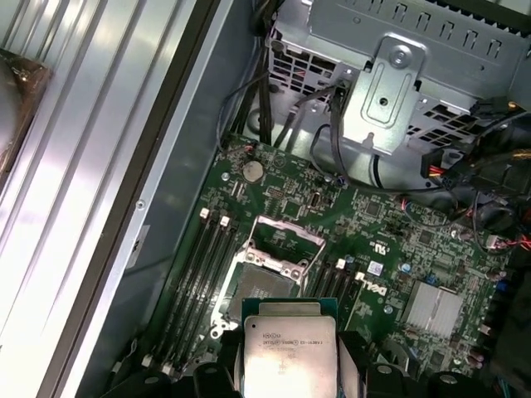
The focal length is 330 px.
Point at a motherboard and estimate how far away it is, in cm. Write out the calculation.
Position in the image: (277, 228)
Endpoints: (180, 243), (480, 356)
Span in the image = √((480 - 180)² + (356 - 243)²) = 321 px
Actual span ≈ 31.0 cm
Distance from the camera = focal length × actual span / span in the image = 330 × 31.0 / 321 = 31.9 cm
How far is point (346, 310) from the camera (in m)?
0.317
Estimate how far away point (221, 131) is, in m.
0.310
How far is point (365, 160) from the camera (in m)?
0.338
